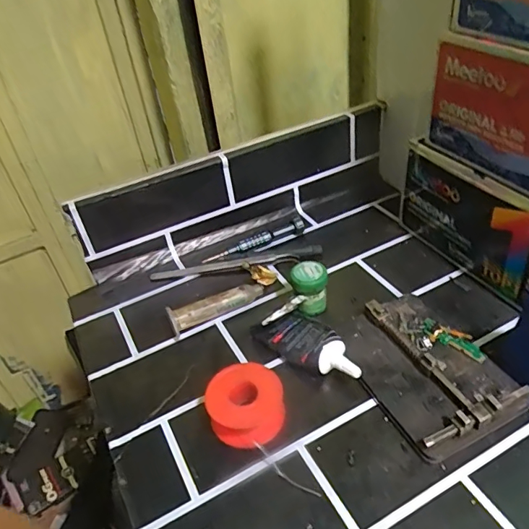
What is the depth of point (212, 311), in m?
0.42
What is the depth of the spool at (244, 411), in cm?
34.3
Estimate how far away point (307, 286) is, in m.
0.40
